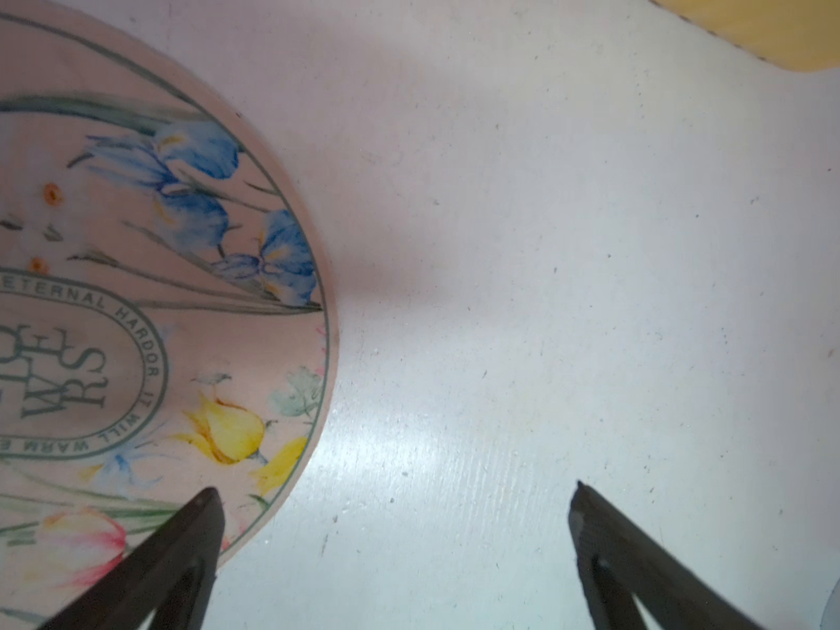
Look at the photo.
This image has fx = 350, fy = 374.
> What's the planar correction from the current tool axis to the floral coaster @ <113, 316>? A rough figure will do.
Move 8 cm to the left and 4 cm up.
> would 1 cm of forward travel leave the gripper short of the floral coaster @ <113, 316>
yes
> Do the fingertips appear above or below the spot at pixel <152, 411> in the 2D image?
In the 2D image, the fingertips are below the spot at pixel <152, 411>.
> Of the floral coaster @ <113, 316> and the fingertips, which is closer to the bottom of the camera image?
The fingertips are closer to the bottom edge than the floral coaster @ <113, 316>.
